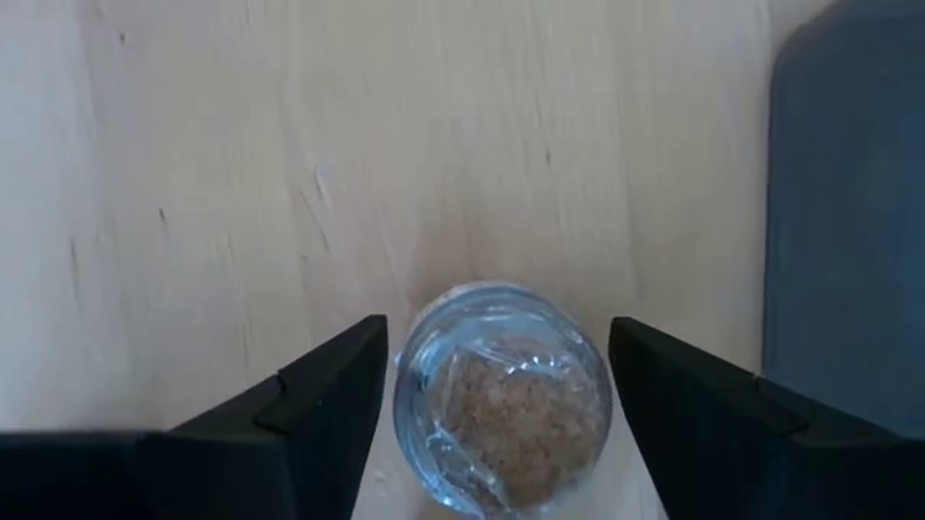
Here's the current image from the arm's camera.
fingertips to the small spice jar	0.023 m
